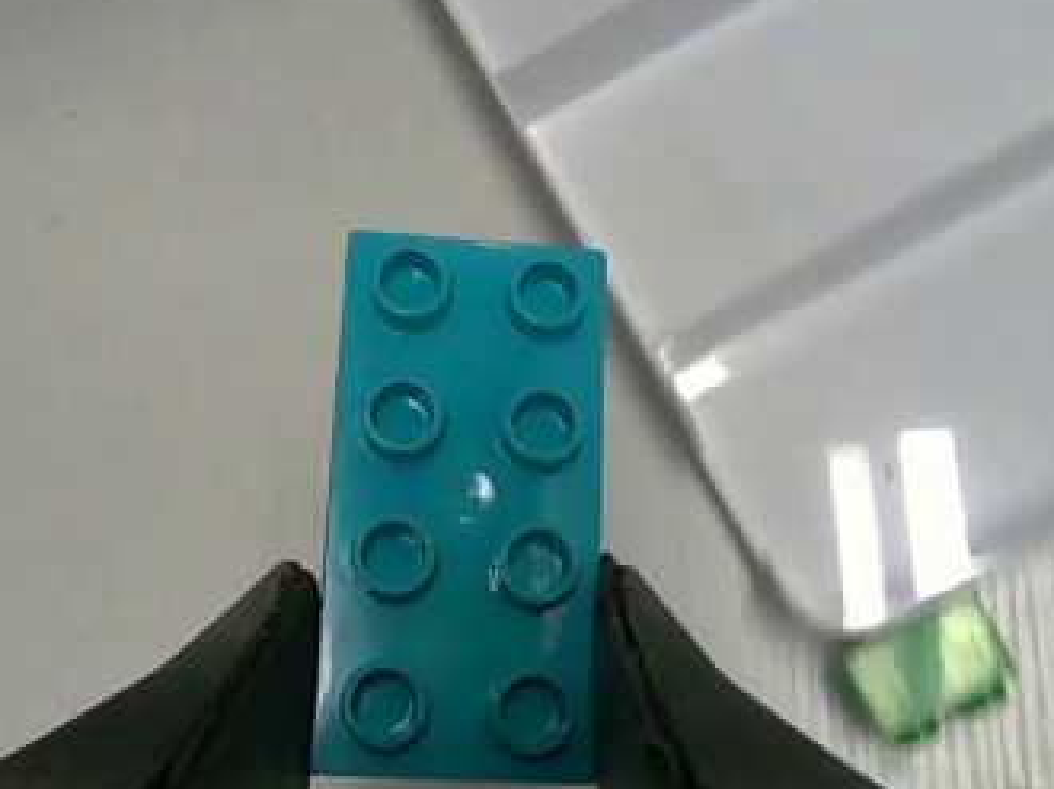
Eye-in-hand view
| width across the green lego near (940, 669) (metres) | 0.022 |
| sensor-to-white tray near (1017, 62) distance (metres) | 0.316 |
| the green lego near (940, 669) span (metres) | 0.033 |
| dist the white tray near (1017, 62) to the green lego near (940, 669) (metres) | 0.159 |
